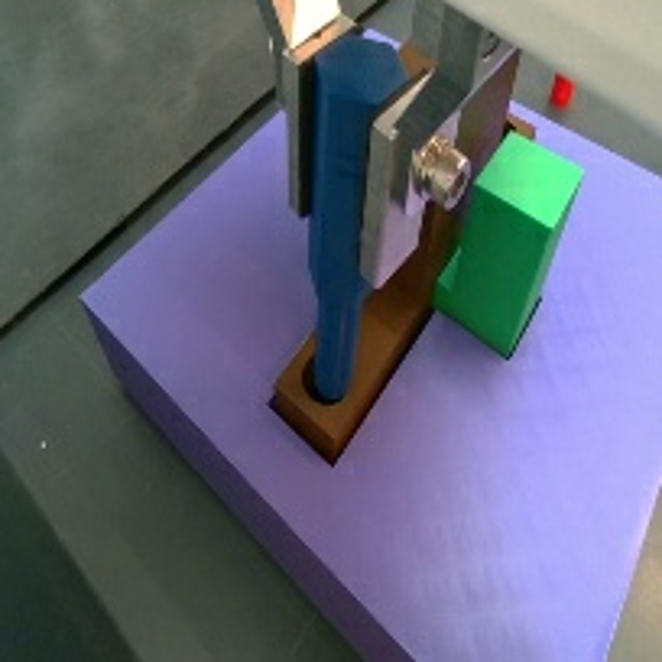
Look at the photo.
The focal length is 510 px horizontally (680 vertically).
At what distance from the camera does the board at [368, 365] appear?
20.3 centimetres
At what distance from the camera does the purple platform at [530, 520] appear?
18.2 centimetres
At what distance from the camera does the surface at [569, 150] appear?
27.8 centimetres
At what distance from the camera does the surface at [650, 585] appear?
22.3 centimetres
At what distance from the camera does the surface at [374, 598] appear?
17.0 centimetres
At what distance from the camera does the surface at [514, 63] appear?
19.4 centimetres
